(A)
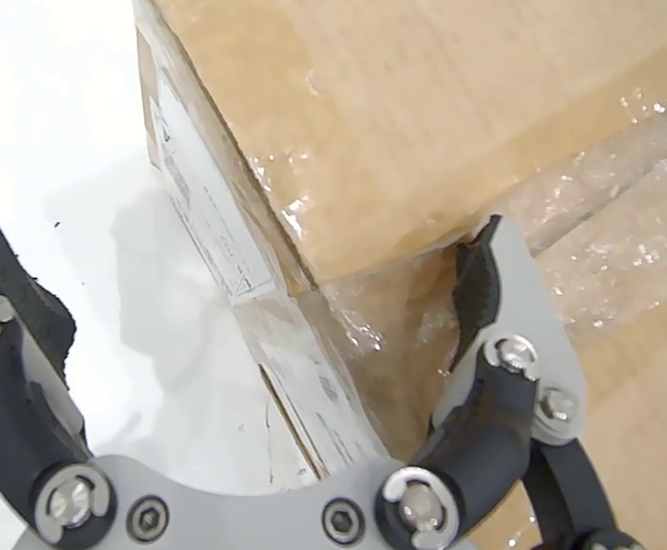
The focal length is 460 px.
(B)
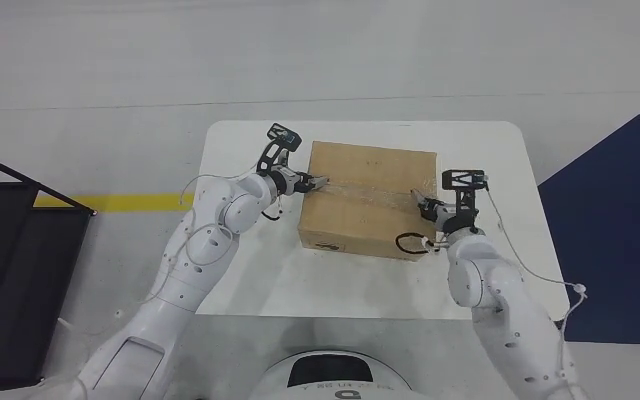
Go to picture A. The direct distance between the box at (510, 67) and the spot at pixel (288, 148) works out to 7.4 centimeters.
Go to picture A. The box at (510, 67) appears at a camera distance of 13.7 centimeters.
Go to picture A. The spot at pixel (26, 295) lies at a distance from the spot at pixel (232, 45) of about 7.6 centimeters.
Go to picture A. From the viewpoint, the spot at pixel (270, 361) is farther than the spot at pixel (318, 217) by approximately 10.1 centimeters.
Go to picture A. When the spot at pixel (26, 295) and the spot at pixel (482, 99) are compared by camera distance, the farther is the spot at pixel (482, 99).
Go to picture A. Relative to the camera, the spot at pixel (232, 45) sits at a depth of 10.6 centimeters.
